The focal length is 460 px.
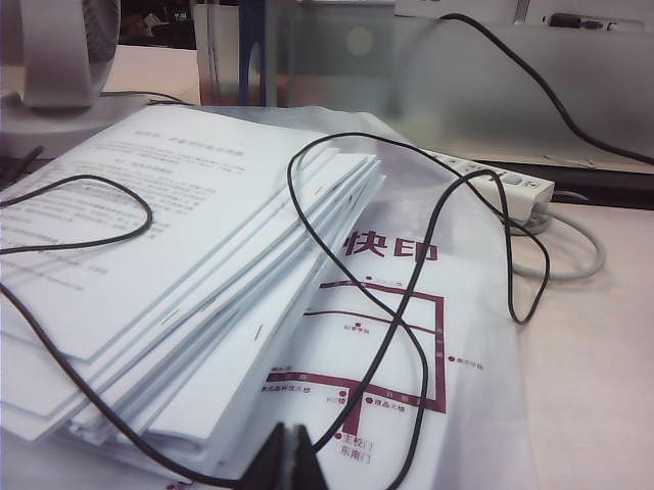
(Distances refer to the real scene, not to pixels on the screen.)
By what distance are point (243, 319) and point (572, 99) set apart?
572 mm

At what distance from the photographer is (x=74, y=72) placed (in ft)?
1.58

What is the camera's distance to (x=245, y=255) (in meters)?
0.26

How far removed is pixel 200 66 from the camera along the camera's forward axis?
0.62m

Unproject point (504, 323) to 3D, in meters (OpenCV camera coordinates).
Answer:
(0.114, 0.052, 0.316)

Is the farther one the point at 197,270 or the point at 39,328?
the point at 197,270

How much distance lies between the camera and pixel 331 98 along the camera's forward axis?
637mm

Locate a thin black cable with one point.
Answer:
[398, 319]

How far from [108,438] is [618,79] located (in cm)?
68.2

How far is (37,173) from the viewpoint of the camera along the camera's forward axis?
1.146 feet

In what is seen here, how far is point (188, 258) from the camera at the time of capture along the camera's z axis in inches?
10.14

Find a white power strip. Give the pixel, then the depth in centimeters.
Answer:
[511, 188], 44.9 centimeters

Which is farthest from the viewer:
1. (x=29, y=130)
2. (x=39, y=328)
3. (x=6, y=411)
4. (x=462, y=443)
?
(x=29, y=130)

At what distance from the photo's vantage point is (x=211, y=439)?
0.600ft

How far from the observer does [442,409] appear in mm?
245

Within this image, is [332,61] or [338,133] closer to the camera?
[338,133]

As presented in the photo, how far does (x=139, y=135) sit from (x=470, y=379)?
0.33m

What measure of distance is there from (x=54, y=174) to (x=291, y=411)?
0.837 feet

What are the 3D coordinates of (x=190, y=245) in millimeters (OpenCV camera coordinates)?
(-84, 0, 268)
